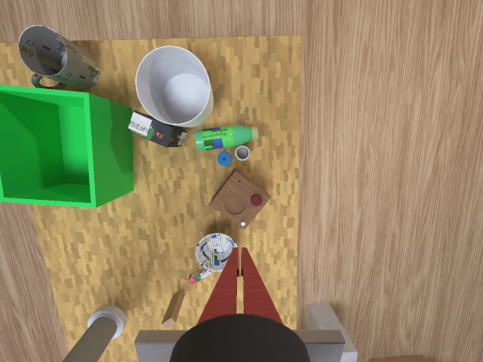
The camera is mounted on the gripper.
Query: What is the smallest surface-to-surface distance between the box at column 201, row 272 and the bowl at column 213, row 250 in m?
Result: about 0.03m
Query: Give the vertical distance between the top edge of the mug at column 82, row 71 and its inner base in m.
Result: about 0.07m
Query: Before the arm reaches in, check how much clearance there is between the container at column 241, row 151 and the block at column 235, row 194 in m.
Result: about 0.02m
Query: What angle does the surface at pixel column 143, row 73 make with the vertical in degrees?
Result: about 1°
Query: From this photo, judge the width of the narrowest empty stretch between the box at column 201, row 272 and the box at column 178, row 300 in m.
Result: about 0.04m
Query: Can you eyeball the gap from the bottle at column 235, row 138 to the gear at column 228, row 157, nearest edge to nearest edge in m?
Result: about 0.01m
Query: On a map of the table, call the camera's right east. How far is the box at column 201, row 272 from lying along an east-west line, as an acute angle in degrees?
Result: about 29°
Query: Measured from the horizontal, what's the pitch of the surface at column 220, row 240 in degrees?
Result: about 0°
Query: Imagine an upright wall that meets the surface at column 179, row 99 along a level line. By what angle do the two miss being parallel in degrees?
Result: about 90°
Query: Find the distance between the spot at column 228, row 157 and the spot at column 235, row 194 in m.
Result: about 0.09m
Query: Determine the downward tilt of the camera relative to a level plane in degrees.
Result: about 79°
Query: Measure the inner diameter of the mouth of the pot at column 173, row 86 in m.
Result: about 0.12m
